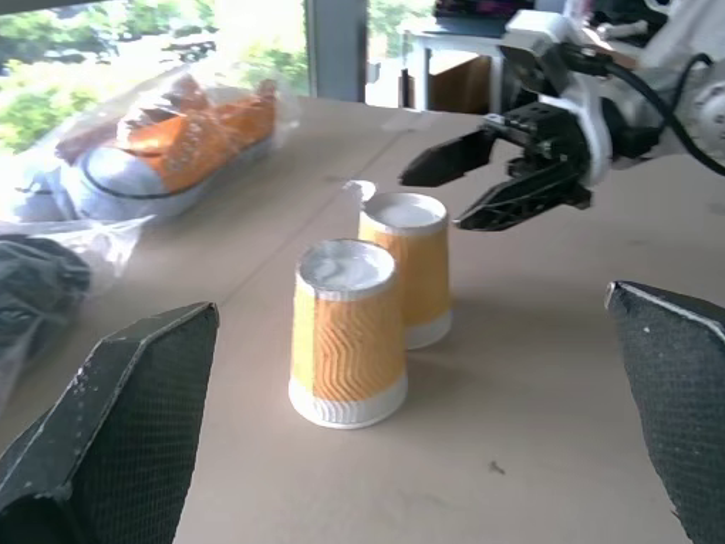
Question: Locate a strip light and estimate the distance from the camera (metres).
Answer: not in the image

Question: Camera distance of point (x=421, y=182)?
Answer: 0.406 metres

